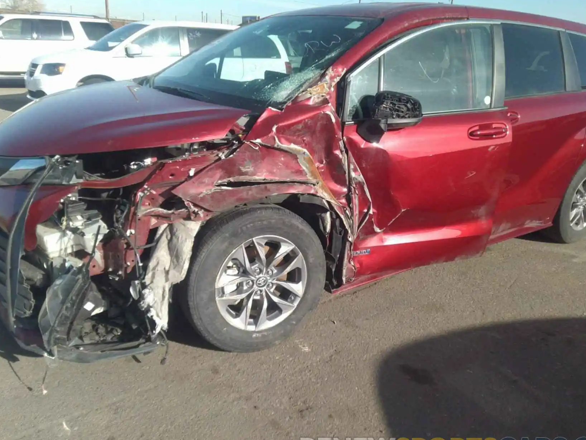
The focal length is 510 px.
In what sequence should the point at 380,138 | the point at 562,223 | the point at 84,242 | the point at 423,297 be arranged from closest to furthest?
the point at 84,242 → the point at 380,138 → the point at 423,297 → the point at 562,223

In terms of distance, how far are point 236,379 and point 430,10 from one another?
261 centimetres

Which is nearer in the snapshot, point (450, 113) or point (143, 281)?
point (143, 281)

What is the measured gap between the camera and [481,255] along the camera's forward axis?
156 inches

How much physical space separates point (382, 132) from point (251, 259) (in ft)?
3.45

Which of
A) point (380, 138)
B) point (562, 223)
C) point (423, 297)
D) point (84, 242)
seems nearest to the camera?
point (84, 242)

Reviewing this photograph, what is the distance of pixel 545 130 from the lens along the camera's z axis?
3.73 meters

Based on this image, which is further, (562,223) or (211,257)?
(562,223)

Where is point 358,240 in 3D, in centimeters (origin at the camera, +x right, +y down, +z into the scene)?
(40, 12, 312)

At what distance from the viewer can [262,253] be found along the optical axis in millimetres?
2832

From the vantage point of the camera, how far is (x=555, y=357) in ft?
10.1

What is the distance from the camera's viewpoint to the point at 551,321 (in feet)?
11.4

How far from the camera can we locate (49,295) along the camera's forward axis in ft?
7.82

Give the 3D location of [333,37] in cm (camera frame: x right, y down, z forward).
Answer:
(26, -117, 325)

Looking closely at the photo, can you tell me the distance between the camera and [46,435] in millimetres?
2377

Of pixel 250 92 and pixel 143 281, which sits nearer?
pixel 143 281

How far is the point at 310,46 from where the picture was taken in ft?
10.8

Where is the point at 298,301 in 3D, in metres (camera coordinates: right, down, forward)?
(0.03, 0.48, 3.03)

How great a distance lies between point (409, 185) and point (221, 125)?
1.23 m

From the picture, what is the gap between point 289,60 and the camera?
3.35 m

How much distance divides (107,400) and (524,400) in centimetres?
219

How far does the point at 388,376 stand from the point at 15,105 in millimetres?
11452

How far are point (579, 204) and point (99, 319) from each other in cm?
413
